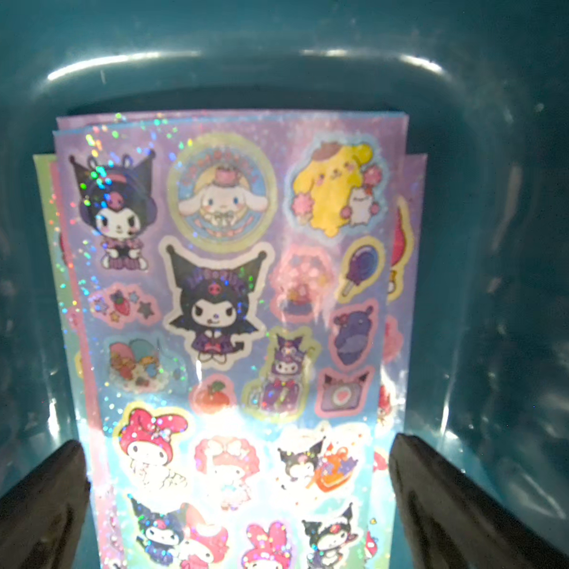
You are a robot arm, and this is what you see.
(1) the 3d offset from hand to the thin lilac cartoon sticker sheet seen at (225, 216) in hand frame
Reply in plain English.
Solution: Head 0.4 cm to the left, 6.6 cm up and 0.8 cm forward.
